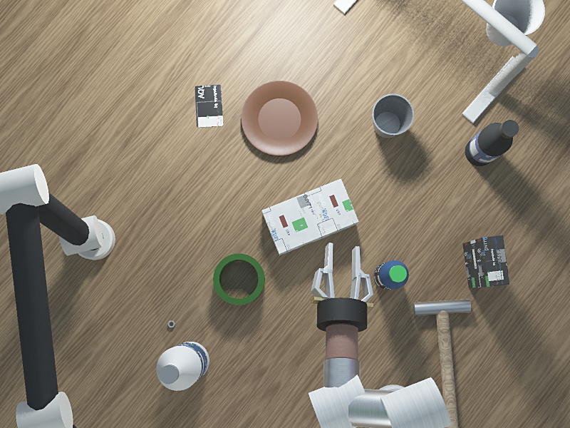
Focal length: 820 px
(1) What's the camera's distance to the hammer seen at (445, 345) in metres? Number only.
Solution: 1.61
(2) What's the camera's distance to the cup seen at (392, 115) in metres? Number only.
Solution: 1.68
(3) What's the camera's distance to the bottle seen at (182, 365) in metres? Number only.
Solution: 1.40
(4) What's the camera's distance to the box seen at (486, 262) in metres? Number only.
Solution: 1.48
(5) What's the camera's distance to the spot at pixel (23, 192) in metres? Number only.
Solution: 1.19
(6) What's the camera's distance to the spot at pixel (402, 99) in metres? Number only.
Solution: 1.60
